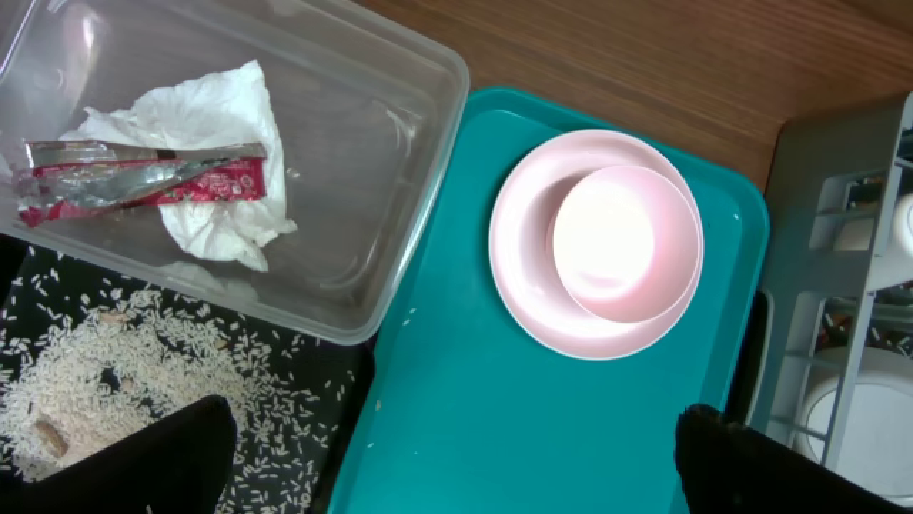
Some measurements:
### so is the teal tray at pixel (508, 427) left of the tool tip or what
No.

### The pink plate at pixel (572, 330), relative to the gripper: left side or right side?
right

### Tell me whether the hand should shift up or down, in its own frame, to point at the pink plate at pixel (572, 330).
down

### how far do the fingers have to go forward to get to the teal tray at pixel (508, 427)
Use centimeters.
21.1

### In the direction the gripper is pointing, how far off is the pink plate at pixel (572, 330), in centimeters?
24.6

